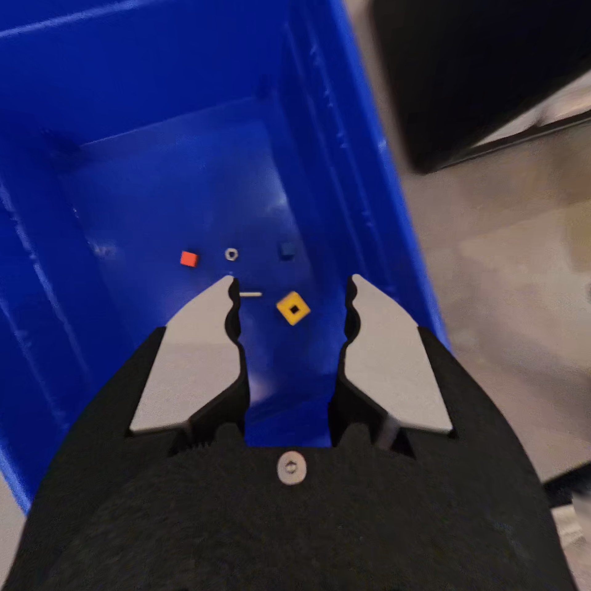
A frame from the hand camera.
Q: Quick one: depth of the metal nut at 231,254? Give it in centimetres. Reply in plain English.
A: About 20.9 centimeters from the camera.
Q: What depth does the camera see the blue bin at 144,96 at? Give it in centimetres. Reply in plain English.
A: 17.1 centimeters, roughly.
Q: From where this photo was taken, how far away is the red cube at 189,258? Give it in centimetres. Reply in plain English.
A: Estimated at 19.5 centimeters.
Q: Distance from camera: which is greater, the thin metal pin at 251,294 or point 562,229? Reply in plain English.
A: I'd go with point 562,229.
